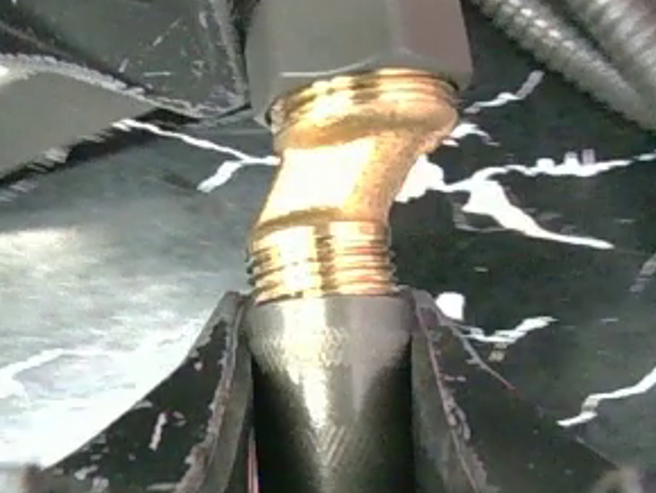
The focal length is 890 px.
the hose nut at (326, 419) depth (from camera) (cm) = 10.7
viewer distance to point (559, 383) (cm) = 20.4
depth of point (150, 252) (cm) = 21.4
measured depth of point (455, 437) (cm) = 8.6
point (308, 439) distance from viewpoint (cm) = 10.7
point (66, 23) camera distance (cm) = 11.8
deeper object, point (437, 258) vs point (338, 362) = point (437, 258)
